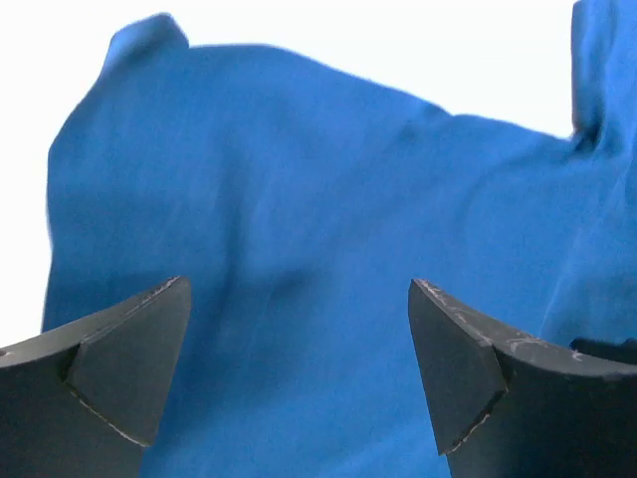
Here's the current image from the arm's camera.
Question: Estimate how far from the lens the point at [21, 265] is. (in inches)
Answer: I'd say 6.3 inches.

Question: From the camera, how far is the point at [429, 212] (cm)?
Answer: Roughly 26.1 centimeters.

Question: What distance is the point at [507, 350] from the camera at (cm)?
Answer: It's roughly 7.9 centimeters from the lens.

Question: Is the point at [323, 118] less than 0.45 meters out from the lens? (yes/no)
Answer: Yes.

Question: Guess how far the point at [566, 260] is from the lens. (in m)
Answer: Maybe 0.340 meters.

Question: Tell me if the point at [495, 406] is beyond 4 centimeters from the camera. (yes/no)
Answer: Yes.

